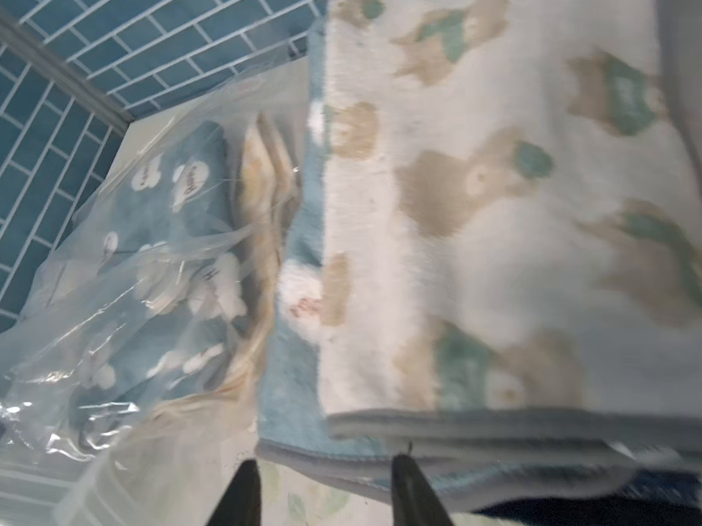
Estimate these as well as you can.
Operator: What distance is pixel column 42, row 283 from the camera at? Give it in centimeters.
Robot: About 64.8cm.
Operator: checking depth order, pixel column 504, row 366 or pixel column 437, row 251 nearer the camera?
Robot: Pixel column 504, row 366.
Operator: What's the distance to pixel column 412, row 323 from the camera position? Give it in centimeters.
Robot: About 20.5cm.
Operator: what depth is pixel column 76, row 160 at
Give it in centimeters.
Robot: About 74.3cm.
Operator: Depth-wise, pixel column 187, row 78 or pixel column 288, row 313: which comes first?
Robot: Pixel column 288, row 313.
